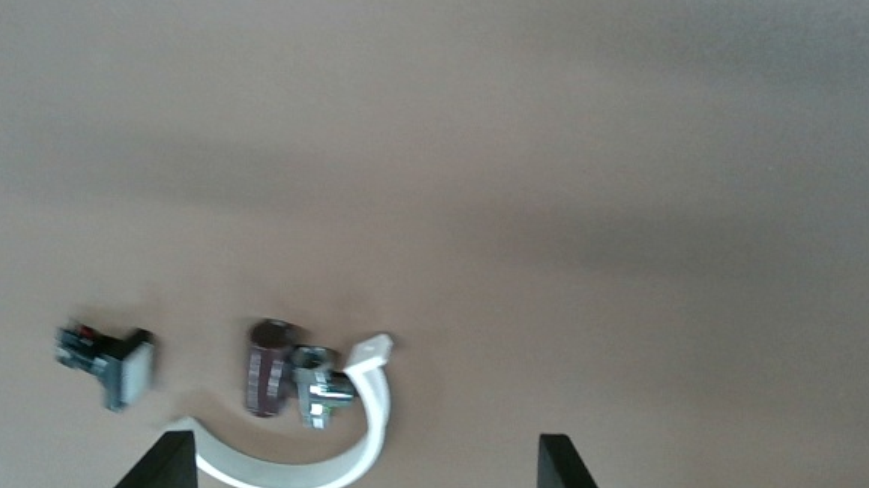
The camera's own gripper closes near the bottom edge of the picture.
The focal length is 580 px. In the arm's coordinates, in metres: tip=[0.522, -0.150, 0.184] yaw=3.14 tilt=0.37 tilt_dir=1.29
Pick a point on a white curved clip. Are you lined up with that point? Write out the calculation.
White curved clip: pixel (306, 481)
Going straight down, the gripper lands at: (418, 214)
Gap right in the picture ≈ -0.085 m
Gap up in the picture ≈ -0.214 m
Picture right, in the arm's axes = (cos(yaw), sin(yaw)) = (cos(3.14), sin(3.14)) = (-1.000, 0.002)
Picture up, in the arm's axes = (-sin(yaw), cos(yaw)) = (-0.002, -1.000)
Move = gap right · picture right + gap up · picture up = -0.085 · (-1.000, 0.002) + (-0.214) · (-0.002, -1.000) = (0.085, 0.214) m
New position = tip + move = (0.522, -0.150) + (0.085, 0.214) = (0.607, 0.064) m
Distance to move = √(0.085² + 0.214²) = 0.230 m
Lined up (within 0.02 m)? 0.230 ≥ 0.02, so no
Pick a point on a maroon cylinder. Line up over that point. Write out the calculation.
Maroon cylinder: pixel (267, 367)
Going straight down, the gripper lands at: (418, 214)
Gap right in the picture ≈ -0.095 m
Gap up in the picture ≈ -0.098 m
Picture right, in the arm's axes = (cos(yaw), sin(yaw)) = (cos(3.14), sin(3.14)) = (-1.000, 0.002)
Picture up, in the arm's axes = (-sin(yaw), cos(yaw)) = (-0.002, -1.000)
Move = gap right · picture right + gap up · picture up = -0.095 · (-1.000, 0.002) + (-0.098) · (-0.002, -1.000) = (0.095, 0.098) m
New position = tip + move = (0.522, -0.150) + (0.095, 0.098) = (0.617, -0.052) m
Distance to move = √(0.095² + 0.098²) = 0.136 m
Lined up to begin with (within 0.02 m)? 0.136 ≥ 0.02, so no
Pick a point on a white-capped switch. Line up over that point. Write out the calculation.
White-capped switch: pixel (114, 363)
Going straight down, the gripper lands at: (418, 214)
Gap right in the picture ≈ -0.199 m
Gap up in the picture ≈ -0.100 m
Picture right, in the arm's axes = (cos(yaw), sin(yaw)) = (cos(3.14), sin(3.14)) = (-1.000, 0.002)
Picture up, in the arm's axes = (-sin(yaw), cos(yaw)) = (-0.002, -1.000)
Move = gap right · picture right + gap up · picture up = -0.199 · (-1.000, 0.002) + (-0.100) · (-0.002, -1.000) = (0.199, 0.100) m
New position = tip + move = (0.522, -0.150) + (0.199, 0.100) = (0.721, -0.050) m
Distance to move = √(0.199² + 0.100²) = 0.223 m
Lined up to begin with (within 0.02 m)? 0.223 ≥ 0.02, so no
